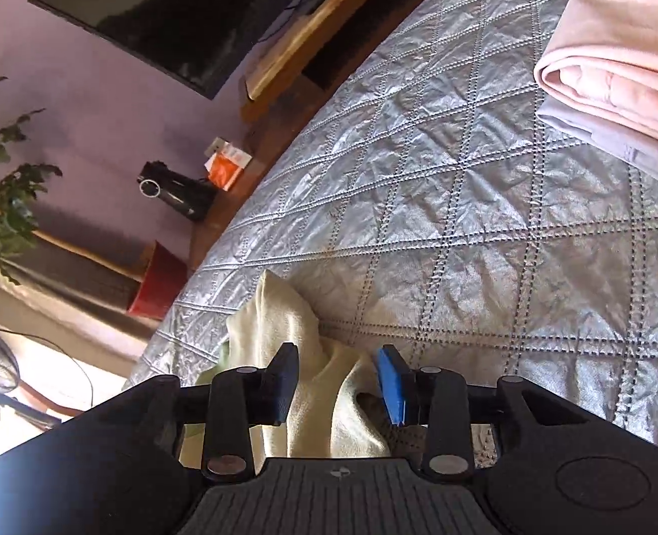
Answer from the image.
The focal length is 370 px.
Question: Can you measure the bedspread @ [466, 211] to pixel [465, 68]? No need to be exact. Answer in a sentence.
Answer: Measured in 3D, the distance from the bedspread @ [466, 211] to pixel [465, 68] is 13 cm.

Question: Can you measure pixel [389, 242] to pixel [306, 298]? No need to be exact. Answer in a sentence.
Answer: Measured in 3D, the distance from pixel [389, 242] to pixel [306, 298] is 8 cm.

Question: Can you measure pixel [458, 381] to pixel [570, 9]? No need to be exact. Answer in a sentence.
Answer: Measured in 3D, the distance from pixel [458, 381] to pixel [570, 9] is 16 cm.

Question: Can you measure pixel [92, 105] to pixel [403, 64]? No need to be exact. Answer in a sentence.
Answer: Measured in 3D, the distance from pixel [92, 105] to pixel [403, 64] is 121 cm.

